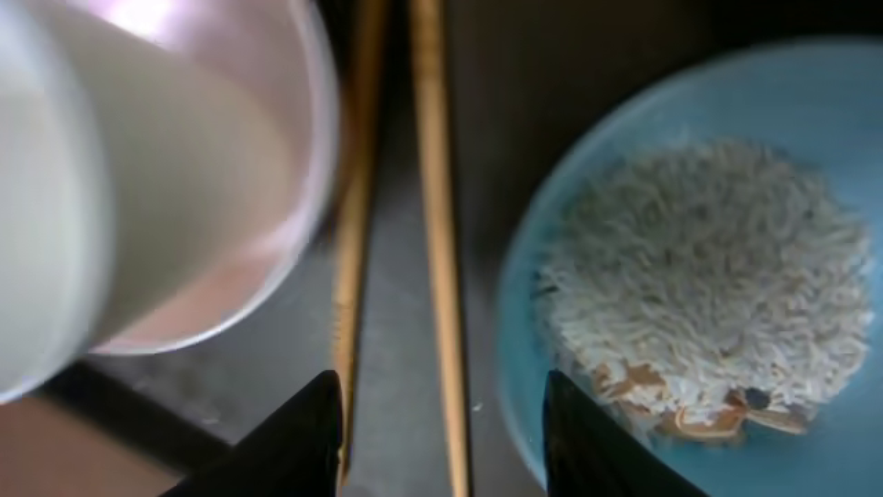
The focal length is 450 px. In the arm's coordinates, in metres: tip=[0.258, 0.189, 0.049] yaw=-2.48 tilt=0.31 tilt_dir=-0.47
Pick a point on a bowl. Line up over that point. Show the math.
Bowl: at (789, 95)
Spot straight below the gripper: (461, 321)
Offset right in the image ≈ 0.085 m
Offset up in the image ≈ 0.070 m
Image right, in the arm's axes = (cos(yaw), sin(yaw)) = (cos(-2.48), sin(-2.48)) = (-0.789, -0.614)
Image up, in the arm's axes = (-sin(yaw), cos(yaw)) = (0.614, -0.789)
Move = offset right × image right + offset up × image up = 0.085 × (-0.789, -0.614) + 0.070 × (0.614, -0.789) = (-0.024, -0.107) m
Goal = tip + move = (0.258, 0.189) + (-0.024, -0.107) = (0.234, 0.082) m
Distance to move = √((-0.024)² + (-0.107)²) = 0.110 m
Lined up already (within 0.02 m)? 0.110 ≥ 0.02, so no
